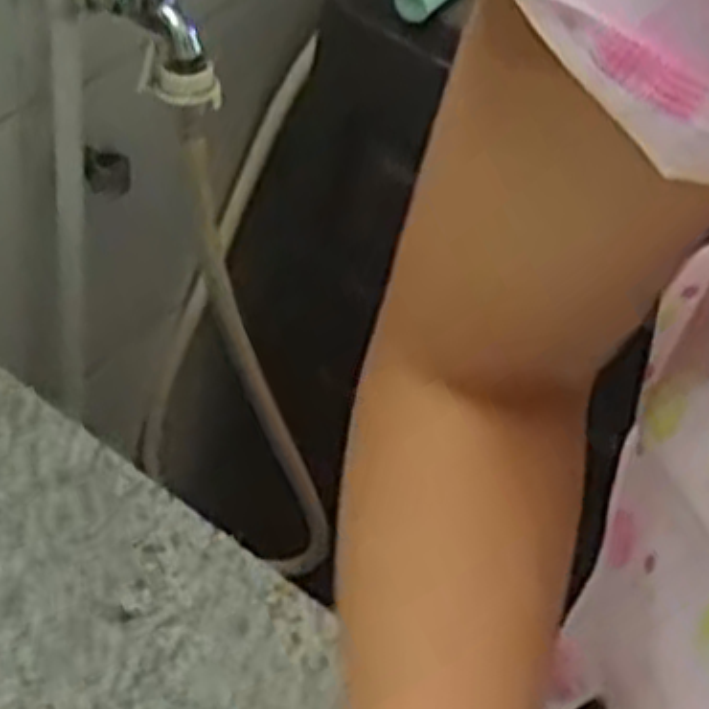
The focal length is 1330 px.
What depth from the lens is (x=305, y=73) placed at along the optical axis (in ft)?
3.522

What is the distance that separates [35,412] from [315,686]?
199 millimetres

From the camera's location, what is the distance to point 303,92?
1078mm

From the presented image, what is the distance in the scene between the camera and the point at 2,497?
60.9 cm

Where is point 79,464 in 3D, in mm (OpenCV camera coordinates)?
(-131, 53, 624)

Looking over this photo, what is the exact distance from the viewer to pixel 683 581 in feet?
1.525

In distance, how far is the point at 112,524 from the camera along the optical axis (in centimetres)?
60.7

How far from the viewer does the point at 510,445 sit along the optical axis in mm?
405

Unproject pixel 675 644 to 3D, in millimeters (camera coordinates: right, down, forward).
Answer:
(110, 101, 465)

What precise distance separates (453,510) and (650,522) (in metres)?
0.120

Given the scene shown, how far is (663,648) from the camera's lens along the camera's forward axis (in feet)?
1.559

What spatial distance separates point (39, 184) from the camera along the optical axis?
957mm

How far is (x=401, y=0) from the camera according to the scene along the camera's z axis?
0.865 meters

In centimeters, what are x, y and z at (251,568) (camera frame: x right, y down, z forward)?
(-4.8, 9.9, 60.7)
